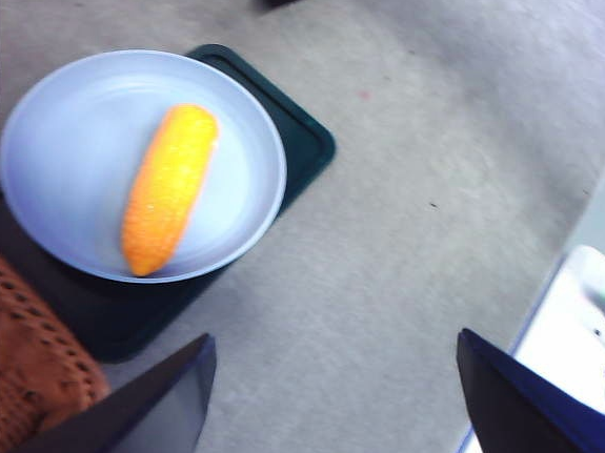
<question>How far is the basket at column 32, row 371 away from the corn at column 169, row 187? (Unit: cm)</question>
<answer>That's roughly 14.6 cm.</answer>
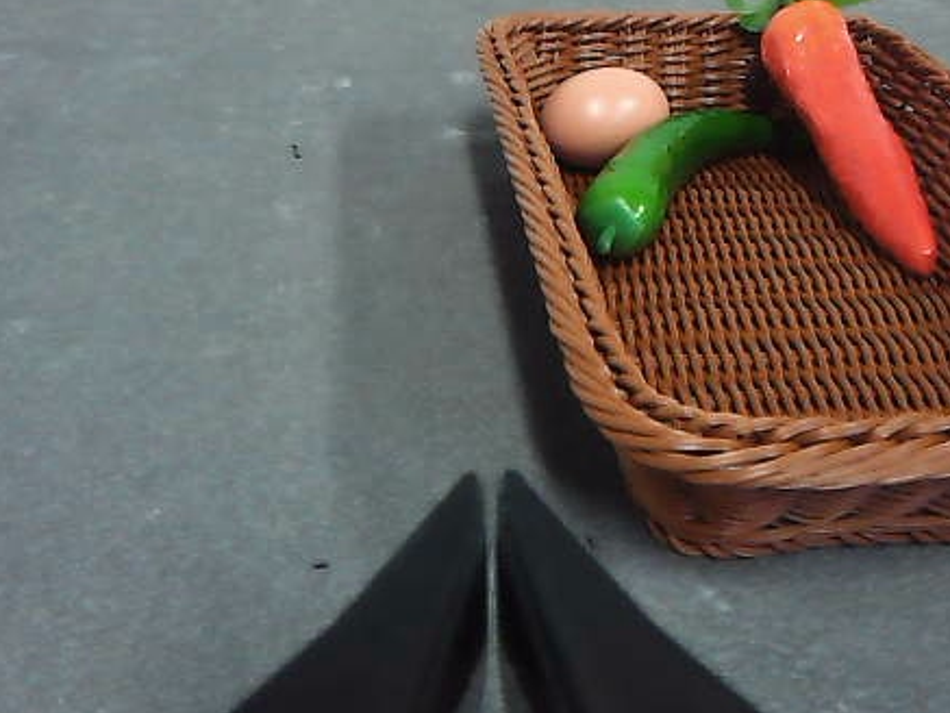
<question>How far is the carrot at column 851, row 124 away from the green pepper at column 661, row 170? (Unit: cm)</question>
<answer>That's roughly 8.5 cm.</answer>
